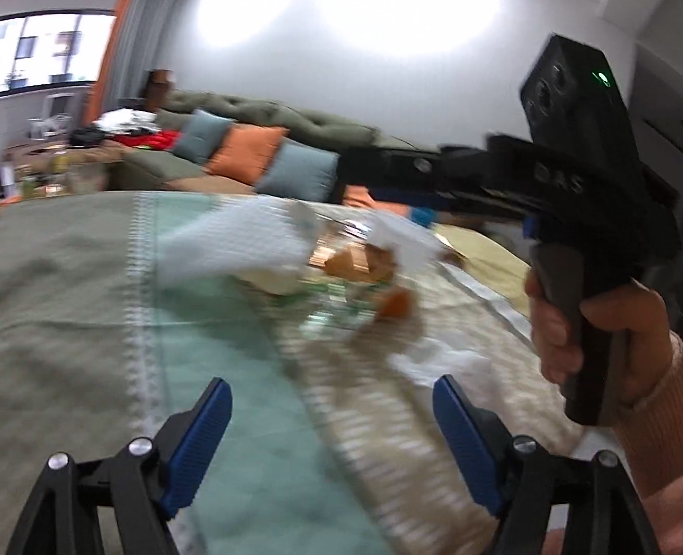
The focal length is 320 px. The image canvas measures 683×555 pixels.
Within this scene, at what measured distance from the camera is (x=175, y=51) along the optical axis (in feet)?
8.206

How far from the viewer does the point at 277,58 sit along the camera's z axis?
6.603 feet

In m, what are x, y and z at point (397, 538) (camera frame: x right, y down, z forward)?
(0.026, 0.115, 0.106)

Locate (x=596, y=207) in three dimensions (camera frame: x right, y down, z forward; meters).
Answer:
(0.088, -0.026, 0.083)

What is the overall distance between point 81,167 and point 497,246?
49.79 inches

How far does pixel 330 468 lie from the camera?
5.20 inches

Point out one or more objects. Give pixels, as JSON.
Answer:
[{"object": "cloth-covered table", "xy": [47, 315]}, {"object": "orange scrap", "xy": [396, 304]}]

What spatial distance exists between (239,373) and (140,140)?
260.9 centimetres

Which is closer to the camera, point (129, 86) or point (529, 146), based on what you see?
point (529, 146)

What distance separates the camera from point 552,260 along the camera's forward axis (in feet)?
0.401

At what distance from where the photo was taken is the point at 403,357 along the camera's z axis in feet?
0.746

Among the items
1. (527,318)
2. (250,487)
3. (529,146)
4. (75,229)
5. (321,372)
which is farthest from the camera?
(527,318)

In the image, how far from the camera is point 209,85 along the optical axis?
2.396 m

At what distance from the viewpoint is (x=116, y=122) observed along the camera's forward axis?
200.6 centimetres

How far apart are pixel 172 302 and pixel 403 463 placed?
17.6 centimetres

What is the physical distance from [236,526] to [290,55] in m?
2.589

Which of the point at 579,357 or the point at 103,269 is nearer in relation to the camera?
the point at 579,357

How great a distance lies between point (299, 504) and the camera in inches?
4.39
